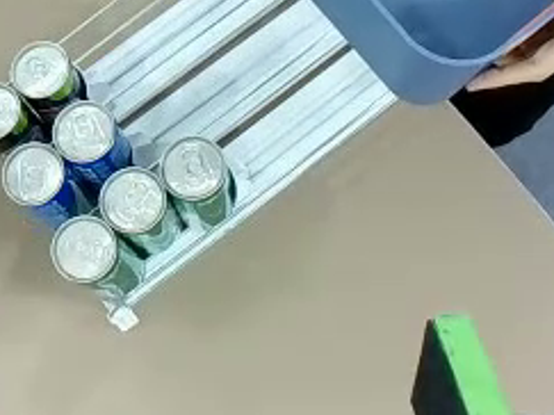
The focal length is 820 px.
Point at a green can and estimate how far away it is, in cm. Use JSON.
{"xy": [199, 183], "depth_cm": 62.7}
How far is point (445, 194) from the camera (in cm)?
74.0
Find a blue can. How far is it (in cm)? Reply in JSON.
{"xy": [87, 137], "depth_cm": 64.6}
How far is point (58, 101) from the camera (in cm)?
69.7
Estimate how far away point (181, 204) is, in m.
0.645
